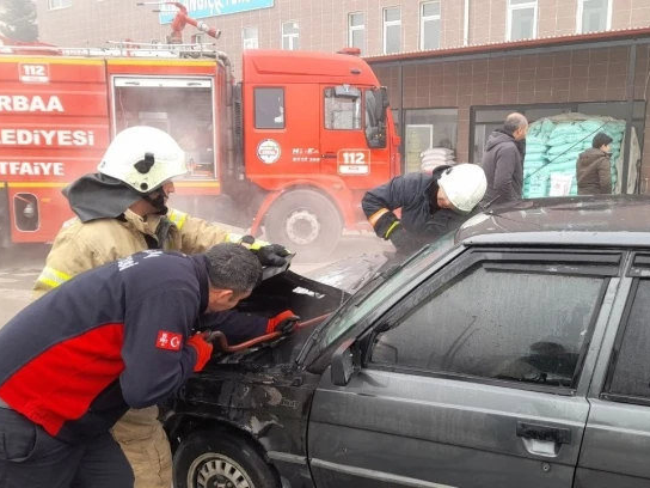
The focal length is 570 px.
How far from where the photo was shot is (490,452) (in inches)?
64.4

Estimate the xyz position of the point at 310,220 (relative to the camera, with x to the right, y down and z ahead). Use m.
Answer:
(-0.19, -0.31, 7.69)

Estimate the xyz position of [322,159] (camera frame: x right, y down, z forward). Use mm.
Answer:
(-34, -1115, 7589)

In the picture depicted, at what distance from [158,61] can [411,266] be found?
20.1ft

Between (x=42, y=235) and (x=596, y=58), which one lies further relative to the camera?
(x=596, y=58)

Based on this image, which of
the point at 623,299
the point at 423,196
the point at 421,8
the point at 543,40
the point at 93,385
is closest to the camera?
the point at 623,299

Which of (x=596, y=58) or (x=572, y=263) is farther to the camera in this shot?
(x=596, y=58)

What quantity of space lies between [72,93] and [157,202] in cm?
545

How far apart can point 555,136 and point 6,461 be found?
962cm

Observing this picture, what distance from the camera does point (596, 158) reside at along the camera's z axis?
614 cm

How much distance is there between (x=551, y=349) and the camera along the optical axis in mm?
1655

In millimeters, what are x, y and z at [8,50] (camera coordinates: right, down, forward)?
(-3760, -2301, 7016)

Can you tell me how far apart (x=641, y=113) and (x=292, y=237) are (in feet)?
21.6

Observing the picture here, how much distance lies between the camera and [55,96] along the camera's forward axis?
710 centimetres

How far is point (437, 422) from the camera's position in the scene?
1.72m

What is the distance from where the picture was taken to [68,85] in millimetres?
7105

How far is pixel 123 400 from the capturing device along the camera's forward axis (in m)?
1.96

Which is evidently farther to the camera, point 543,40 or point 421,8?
point 421,8

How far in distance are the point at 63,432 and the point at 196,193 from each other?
19.5 feet

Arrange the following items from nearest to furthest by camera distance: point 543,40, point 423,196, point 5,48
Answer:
point 423,196 → point 5,48 → point 543,40

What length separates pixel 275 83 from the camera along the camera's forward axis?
7.40 meters

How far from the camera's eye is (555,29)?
34.9 feet

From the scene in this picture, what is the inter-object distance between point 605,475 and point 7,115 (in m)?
7.53
